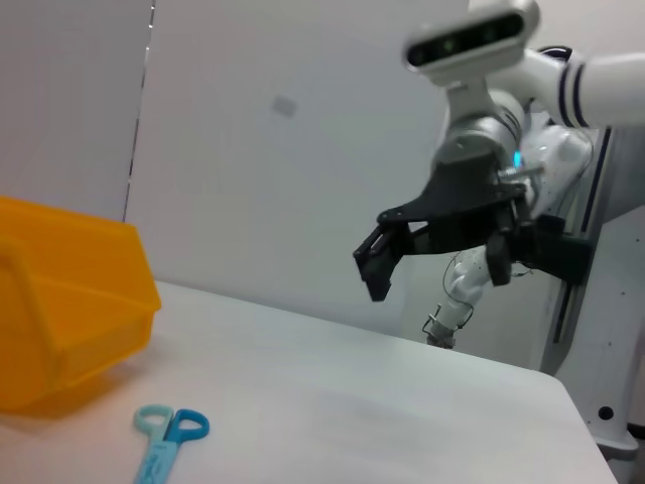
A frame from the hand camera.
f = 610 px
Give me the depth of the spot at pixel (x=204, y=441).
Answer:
42.8 centimeters.
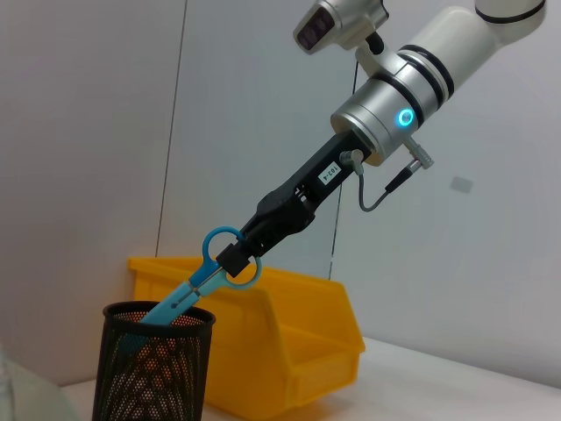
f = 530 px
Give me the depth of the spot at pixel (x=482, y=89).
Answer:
80.9 centimeters.
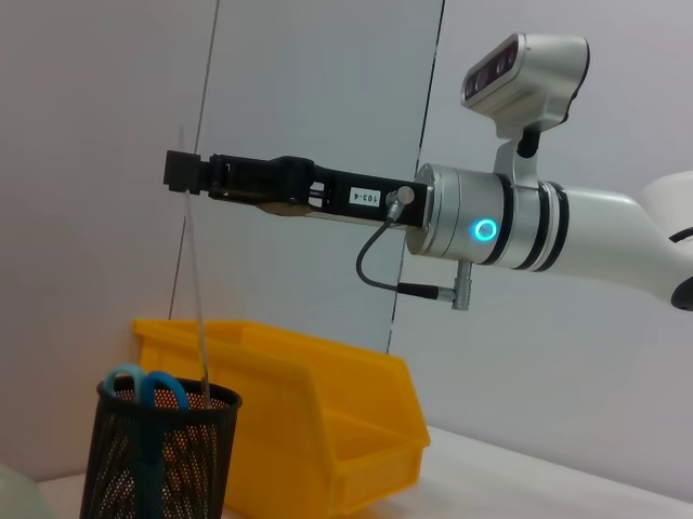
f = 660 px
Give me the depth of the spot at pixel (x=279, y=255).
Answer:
69.1 centimeters.
